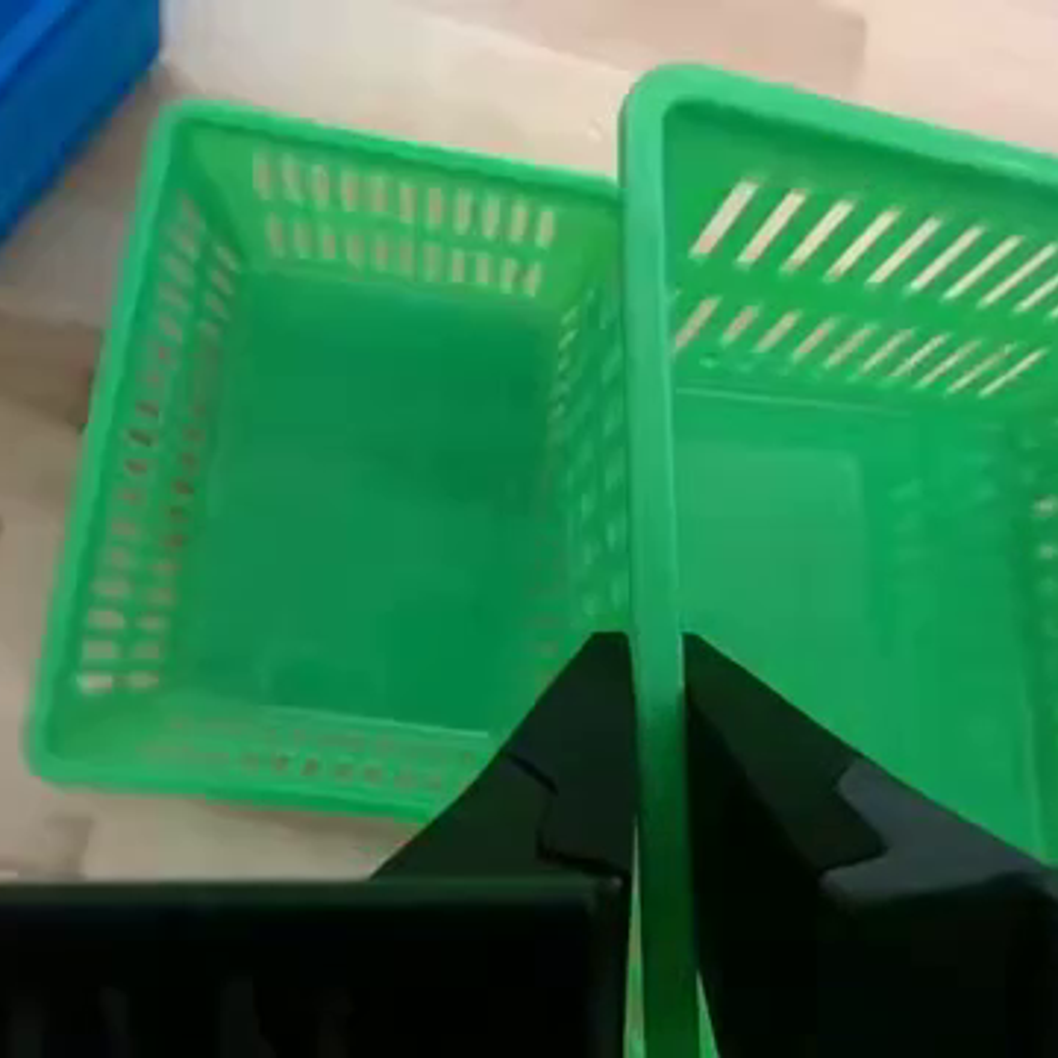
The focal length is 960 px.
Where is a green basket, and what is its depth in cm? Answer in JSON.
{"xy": [342, 562], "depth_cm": 25.9}
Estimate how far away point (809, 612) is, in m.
0.190
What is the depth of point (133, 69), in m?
0.261
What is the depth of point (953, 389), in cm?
19.4
